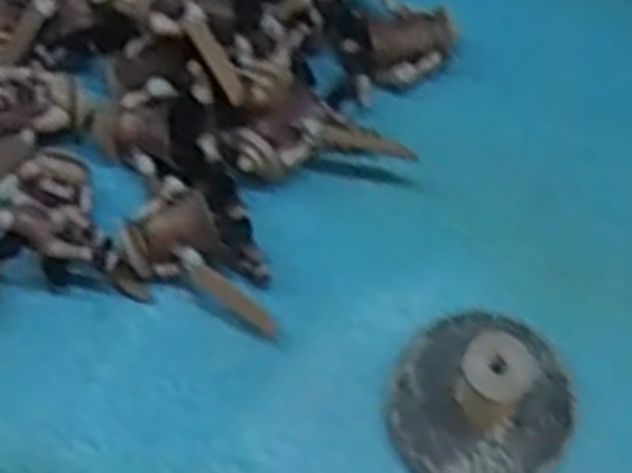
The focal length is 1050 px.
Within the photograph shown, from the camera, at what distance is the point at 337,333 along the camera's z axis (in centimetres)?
46.5

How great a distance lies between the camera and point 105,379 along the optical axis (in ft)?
1.500

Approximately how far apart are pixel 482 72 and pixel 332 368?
17.1 cm

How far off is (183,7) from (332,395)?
17.8cm

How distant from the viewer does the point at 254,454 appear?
17.38 inches

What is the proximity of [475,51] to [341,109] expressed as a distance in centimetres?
8.1

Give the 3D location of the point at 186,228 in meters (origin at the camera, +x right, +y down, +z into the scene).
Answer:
(-0.056, -0.004, 0.459)

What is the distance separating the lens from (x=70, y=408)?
453 millimetres

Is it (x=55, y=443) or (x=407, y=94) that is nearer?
(x=55, y=443)

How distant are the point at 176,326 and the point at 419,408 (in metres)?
0.114

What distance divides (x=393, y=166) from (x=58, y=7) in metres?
0.175

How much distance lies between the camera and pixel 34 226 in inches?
17.62

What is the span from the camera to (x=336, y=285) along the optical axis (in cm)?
47.5

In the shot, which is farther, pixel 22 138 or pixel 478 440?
pixel 22 138

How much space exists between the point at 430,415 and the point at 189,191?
142mm

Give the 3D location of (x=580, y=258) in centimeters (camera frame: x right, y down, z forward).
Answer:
(12.1, 1.0, 47.6)

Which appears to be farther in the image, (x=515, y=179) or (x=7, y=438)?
(x=515, y=179)

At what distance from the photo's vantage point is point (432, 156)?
1.645 feet

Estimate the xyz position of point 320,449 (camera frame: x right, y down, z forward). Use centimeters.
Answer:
(0.2, 8.9, 44.1)

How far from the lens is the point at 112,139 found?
0.488 meters

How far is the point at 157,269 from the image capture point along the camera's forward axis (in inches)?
18.28
